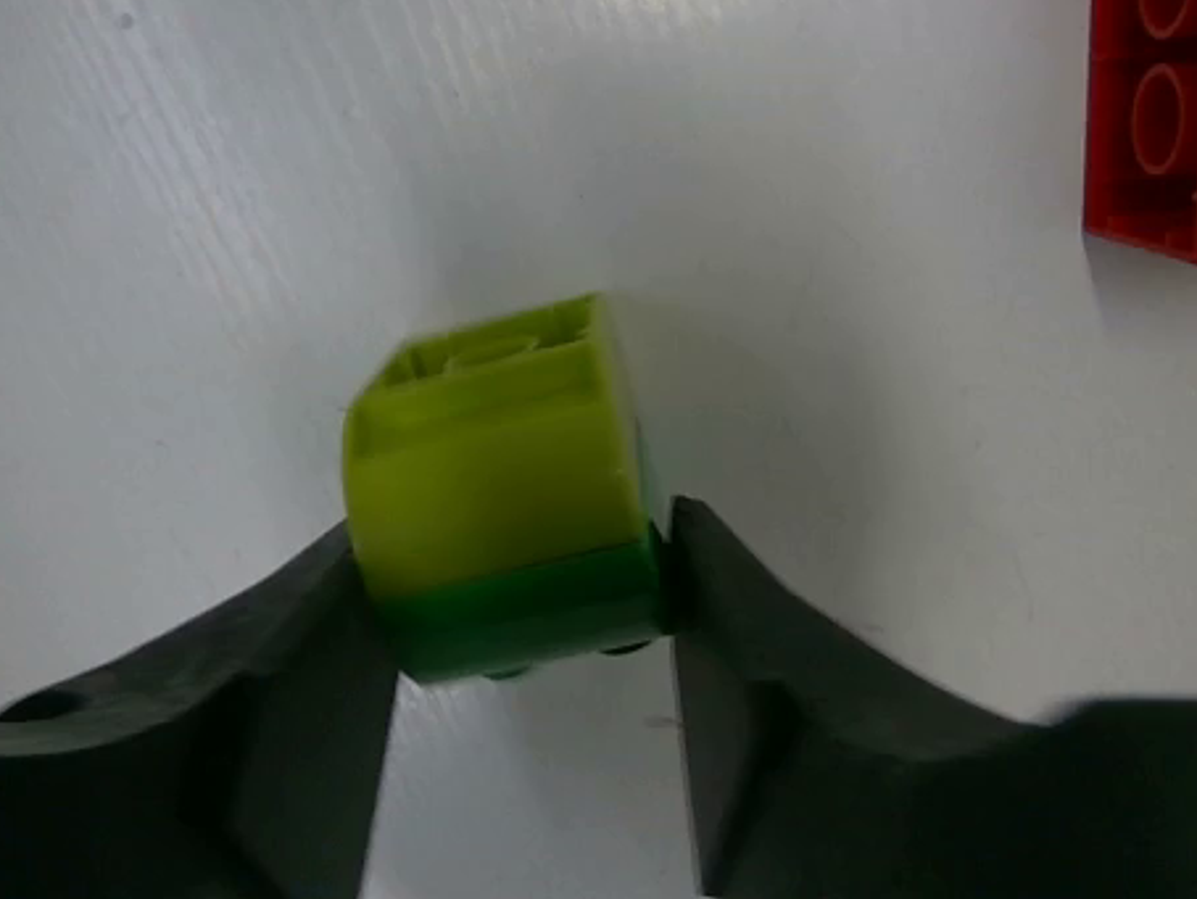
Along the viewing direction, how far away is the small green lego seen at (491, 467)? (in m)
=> 0.109 m
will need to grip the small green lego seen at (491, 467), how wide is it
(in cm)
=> 3.2 cm
